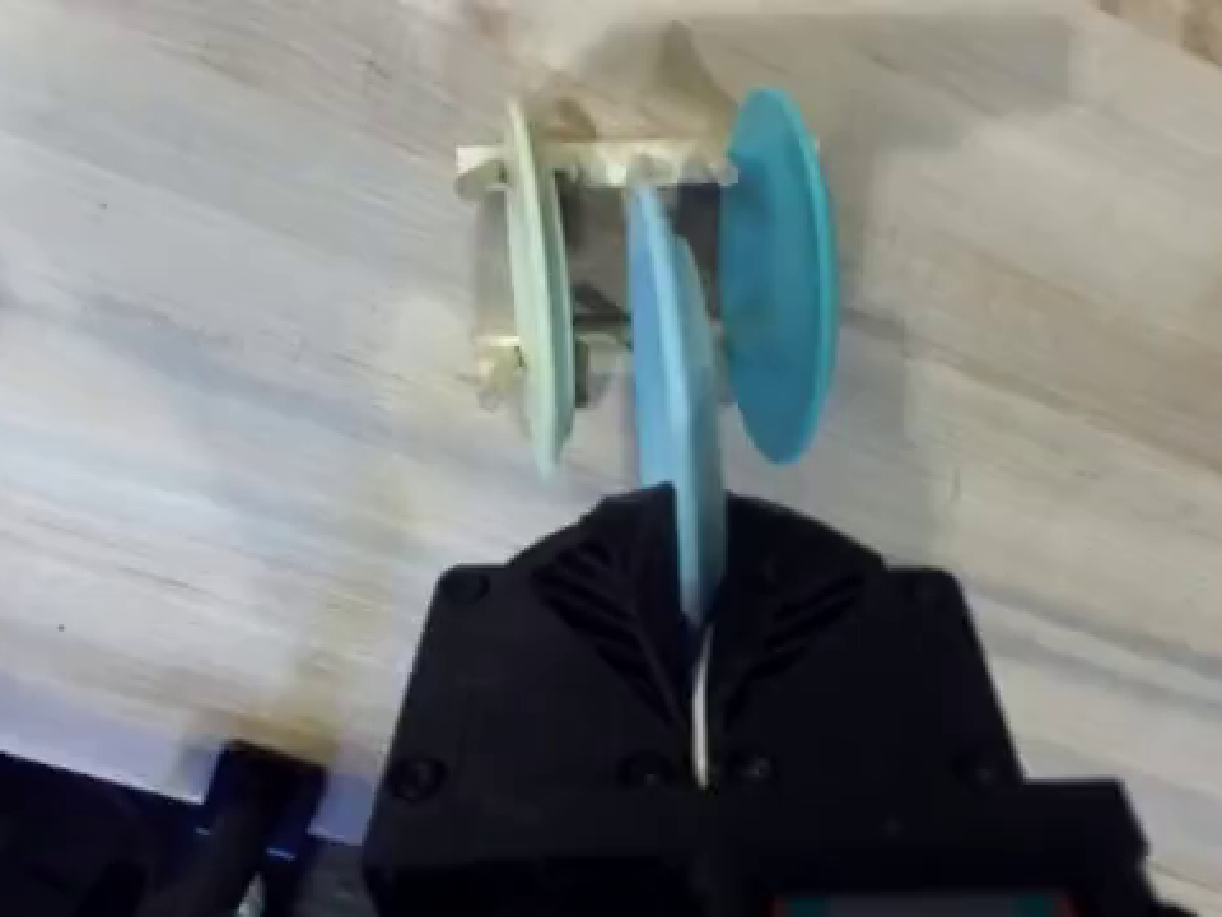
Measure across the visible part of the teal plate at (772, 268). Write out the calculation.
True size: about 10.7 cm
Edges: (779, 92), (779, 462)
Apparent size = 462 - 92 = 370 px
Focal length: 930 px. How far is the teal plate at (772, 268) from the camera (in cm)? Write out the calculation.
Depth = focal length * true size / apparent size = 930 * 10.7 / 370 = 26.9 cm
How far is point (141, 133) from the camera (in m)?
0.329
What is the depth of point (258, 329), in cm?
35.4
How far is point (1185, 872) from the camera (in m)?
0.473
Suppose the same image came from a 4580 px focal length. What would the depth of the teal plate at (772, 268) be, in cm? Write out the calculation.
Depth = focal length * true size / apparent size = 4580 * 10.7 / 370 = 132.4 cm
